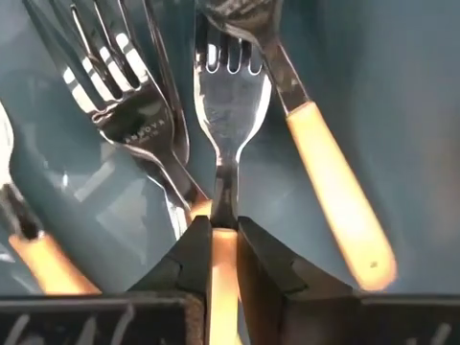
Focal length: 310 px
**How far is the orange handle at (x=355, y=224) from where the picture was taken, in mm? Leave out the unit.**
125

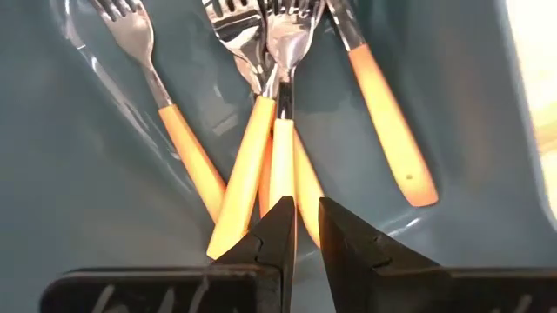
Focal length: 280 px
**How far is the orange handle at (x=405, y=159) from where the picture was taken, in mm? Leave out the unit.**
164

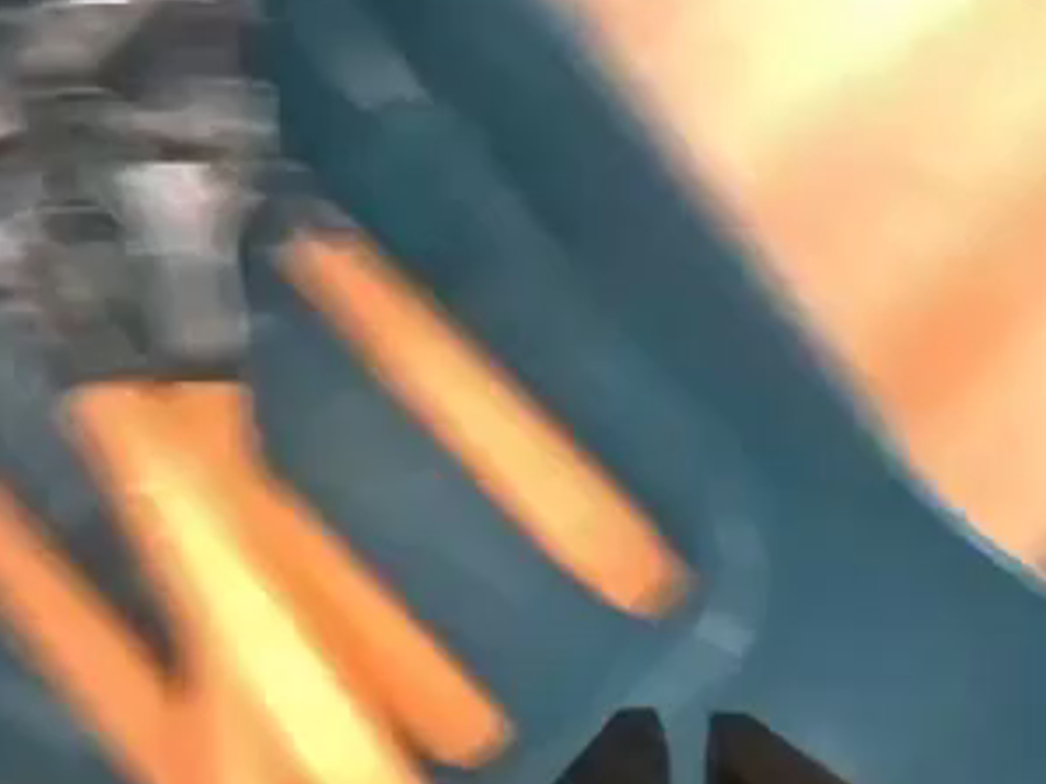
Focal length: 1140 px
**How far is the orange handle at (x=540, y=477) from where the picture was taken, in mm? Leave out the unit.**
251

